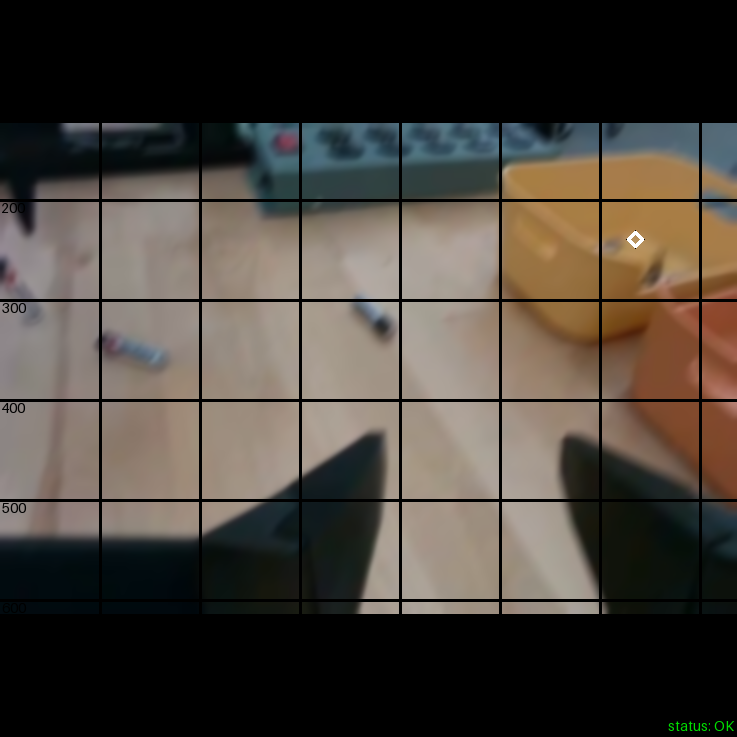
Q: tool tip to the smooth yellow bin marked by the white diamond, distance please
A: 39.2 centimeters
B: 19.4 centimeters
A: A
